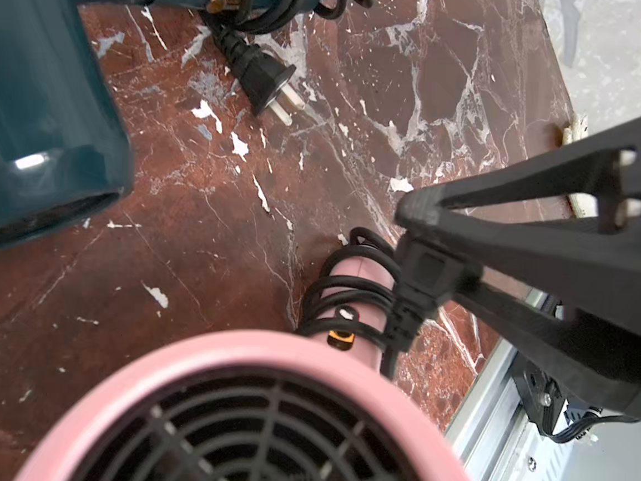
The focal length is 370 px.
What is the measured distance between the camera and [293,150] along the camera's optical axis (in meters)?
0.215

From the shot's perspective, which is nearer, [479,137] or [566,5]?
[479,137]

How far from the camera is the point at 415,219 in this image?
14.2cm

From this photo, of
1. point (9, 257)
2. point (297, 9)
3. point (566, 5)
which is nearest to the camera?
point (9, 257)

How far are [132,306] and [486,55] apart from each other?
40.4 centimetres

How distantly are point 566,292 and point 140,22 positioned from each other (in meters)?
0.190

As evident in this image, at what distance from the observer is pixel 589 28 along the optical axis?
0.561 meters

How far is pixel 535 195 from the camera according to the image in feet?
0.480

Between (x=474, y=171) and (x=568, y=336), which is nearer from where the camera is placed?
(x=568, y=336)

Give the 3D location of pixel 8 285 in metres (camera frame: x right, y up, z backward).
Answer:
(-0.110, -0.015, -0.114)

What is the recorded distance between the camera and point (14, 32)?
0.079m

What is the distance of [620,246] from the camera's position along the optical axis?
10.9 cm

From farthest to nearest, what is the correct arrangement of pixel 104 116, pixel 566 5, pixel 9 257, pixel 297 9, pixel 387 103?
pixel 566 5 → pixel 387 103 → pixel 297 9 → pixel 9 257 → pixel 104 116

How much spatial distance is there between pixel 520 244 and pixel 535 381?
27.8 centimetres

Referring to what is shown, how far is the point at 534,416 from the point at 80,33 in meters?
0.397

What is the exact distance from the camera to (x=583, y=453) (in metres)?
0.408

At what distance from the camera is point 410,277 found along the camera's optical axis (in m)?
0.146

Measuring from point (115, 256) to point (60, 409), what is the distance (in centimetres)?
5.6

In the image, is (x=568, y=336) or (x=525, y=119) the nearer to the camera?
(x=568, y=336)

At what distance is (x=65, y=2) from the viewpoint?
0.093 meters

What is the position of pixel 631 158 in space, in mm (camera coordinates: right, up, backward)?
(90, 23, -130)

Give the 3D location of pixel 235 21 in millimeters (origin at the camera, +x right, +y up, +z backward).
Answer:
(-42, 98, -178)

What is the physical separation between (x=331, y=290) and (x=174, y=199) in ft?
0.278
